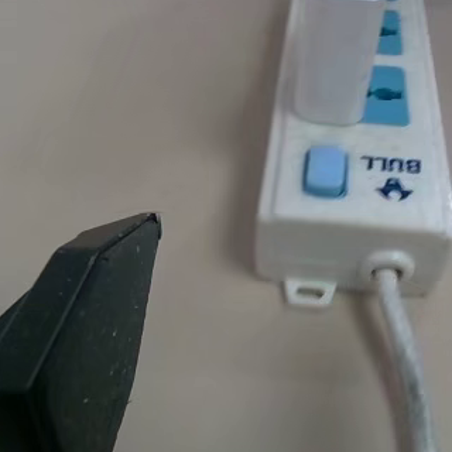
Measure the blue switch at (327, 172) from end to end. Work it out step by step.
Actual size ≈ 1.1 cm
Edge pixels: (304, 172), (346, 172)
Apparent size = 346 − 304 = 42 px
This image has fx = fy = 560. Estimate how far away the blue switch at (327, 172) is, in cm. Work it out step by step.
Distance from the camera = focal length × actual size ÷ apparent size = 560 × 1.1 ÷ 42 = 14.7 cm
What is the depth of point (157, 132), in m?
0.197
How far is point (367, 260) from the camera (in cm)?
15.1
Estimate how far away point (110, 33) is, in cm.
23.2
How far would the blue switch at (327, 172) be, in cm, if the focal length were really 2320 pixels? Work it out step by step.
Distance from the camera = focal length × actual size ÷ apparent size = 2320 × 1.1 ÷ 42 = 60.8 cm
